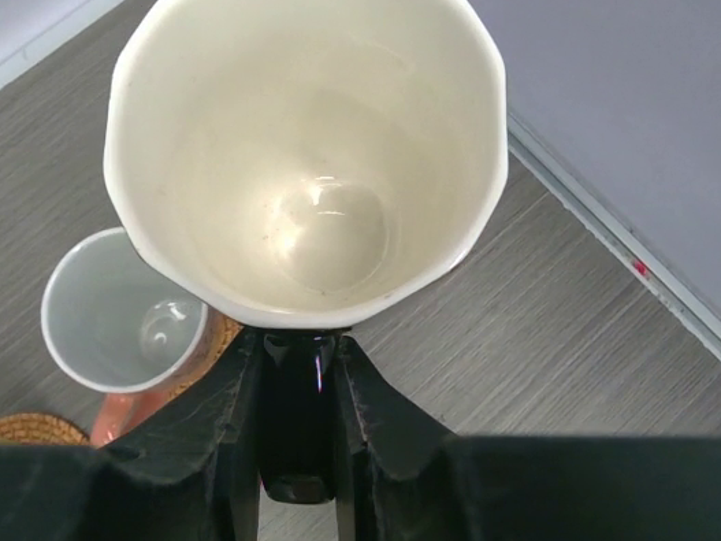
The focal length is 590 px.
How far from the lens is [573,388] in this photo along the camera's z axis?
387mm

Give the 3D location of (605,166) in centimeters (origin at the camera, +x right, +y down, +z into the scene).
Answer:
(16.3, -6.9, 41.0)

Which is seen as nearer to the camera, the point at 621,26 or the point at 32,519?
the point at 32,519

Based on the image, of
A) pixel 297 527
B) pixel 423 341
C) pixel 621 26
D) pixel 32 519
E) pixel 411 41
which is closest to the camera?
pixel 32 519

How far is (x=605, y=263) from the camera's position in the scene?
16.06 inches

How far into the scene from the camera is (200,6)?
4.61 inches

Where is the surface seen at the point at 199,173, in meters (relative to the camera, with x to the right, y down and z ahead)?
(-0.038, -0.023, 0.138)

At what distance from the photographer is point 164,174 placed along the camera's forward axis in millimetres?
127

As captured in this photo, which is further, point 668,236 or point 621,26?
point 668,236

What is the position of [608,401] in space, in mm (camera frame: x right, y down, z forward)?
(155, 83, 386)

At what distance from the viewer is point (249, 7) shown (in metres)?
0.123

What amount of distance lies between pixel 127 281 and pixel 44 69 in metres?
0.214

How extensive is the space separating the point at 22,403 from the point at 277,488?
31.7 cm

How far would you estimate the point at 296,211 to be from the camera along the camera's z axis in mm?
163

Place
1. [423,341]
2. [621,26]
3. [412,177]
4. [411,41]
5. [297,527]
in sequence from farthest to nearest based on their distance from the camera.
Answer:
[423,341]
[297,527]
[621,26]
[412,177]
[411,41]

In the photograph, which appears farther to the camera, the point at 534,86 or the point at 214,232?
the point at 534,86

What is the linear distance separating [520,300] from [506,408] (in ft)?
0.232

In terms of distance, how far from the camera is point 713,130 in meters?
0.328

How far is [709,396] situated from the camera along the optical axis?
390 mm

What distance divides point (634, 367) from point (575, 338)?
0.040m

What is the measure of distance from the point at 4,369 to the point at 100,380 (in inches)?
5.91

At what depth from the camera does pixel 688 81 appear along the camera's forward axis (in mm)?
317

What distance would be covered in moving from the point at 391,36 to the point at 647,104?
0.897ft
